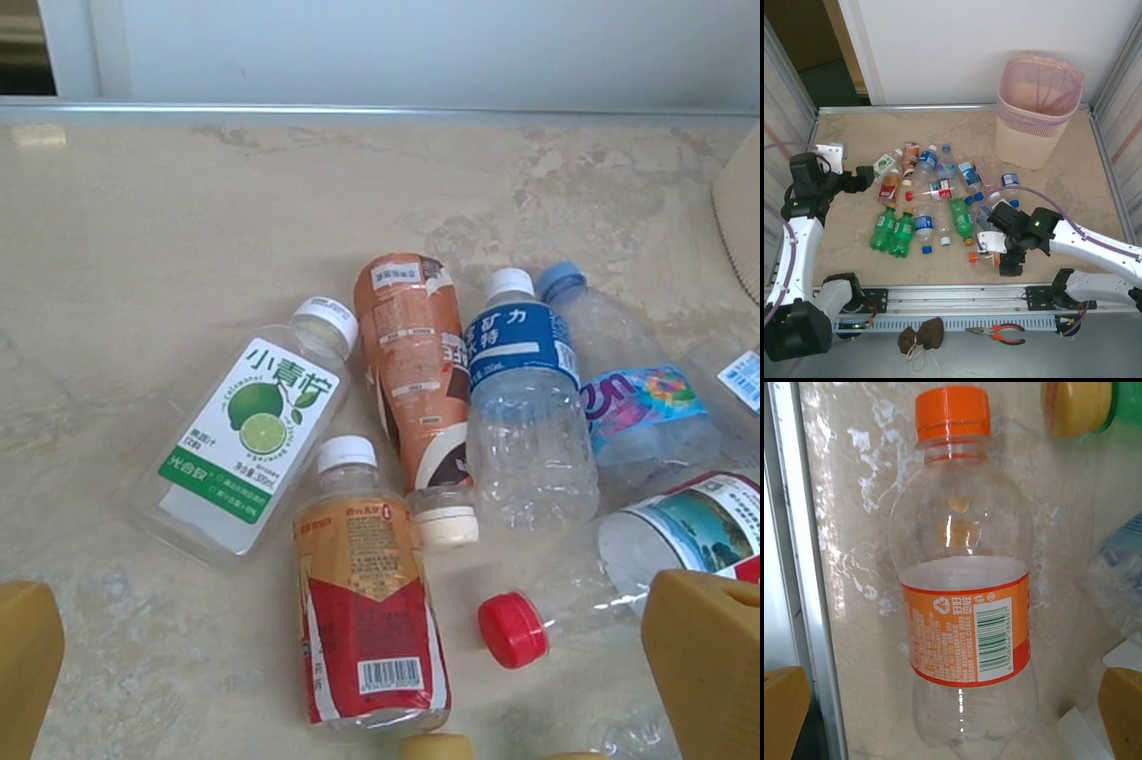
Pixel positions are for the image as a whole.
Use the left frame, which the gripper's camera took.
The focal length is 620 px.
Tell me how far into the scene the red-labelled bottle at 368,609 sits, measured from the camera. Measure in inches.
around 9.9 in
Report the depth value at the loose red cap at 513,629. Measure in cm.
around 28.4 cm
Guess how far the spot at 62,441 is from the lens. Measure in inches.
around 12.5 in
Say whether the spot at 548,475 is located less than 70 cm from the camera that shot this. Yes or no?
yes
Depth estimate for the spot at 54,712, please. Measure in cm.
around 25.3 cm
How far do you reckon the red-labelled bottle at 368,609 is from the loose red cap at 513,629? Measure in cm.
around 7.6 cm
